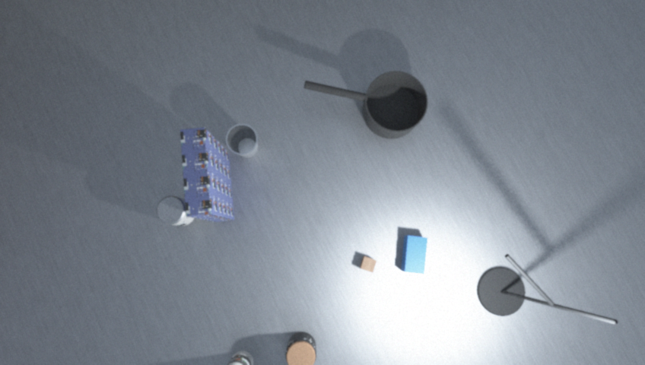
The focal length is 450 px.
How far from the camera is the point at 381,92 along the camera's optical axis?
1310mm

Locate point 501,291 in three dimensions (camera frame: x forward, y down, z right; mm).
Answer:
(1227, 297, 488)

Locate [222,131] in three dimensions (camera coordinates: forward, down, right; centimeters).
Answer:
(128.9, -14.7, -28.6)

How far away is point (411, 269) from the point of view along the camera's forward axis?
1202mm

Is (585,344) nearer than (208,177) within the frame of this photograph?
No

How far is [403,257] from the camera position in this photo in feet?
4.06

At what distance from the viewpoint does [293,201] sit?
126.7 centimetres

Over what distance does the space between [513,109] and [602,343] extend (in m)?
0.69

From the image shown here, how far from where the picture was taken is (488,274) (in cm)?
123.9

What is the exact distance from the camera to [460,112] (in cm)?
131.2

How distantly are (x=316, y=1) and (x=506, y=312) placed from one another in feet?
3.42

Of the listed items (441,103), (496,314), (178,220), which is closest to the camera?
(178,220)

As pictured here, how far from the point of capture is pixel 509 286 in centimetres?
123.6

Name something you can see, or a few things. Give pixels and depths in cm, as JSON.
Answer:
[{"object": "cup", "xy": [243, 140], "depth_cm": 128.2}, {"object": "can", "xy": [173, 211], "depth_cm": 114.7}, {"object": "jar", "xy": [301, 349], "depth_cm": 110.0}, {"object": "pot", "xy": [386, 103], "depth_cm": 130.6}]

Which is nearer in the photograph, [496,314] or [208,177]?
[208,177]

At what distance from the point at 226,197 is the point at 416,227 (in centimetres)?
53.0

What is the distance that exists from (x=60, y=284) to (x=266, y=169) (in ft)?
2.10

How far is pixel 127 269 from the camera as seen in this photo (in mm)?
1233
